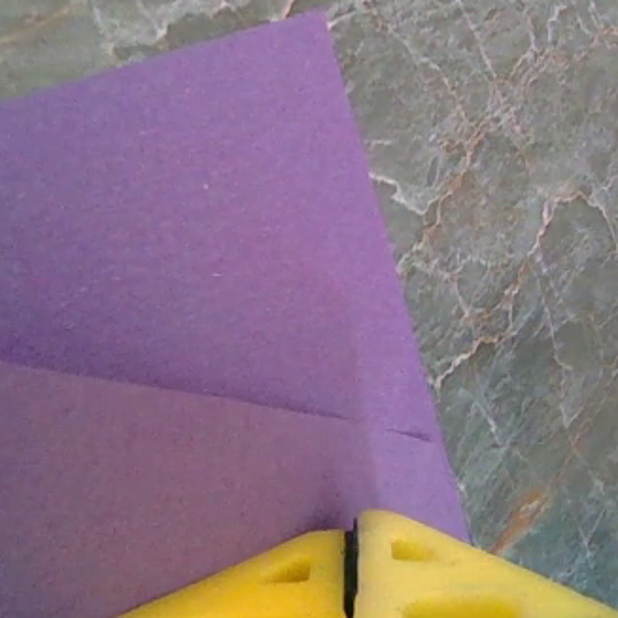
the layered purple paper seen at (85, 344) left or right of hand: Left
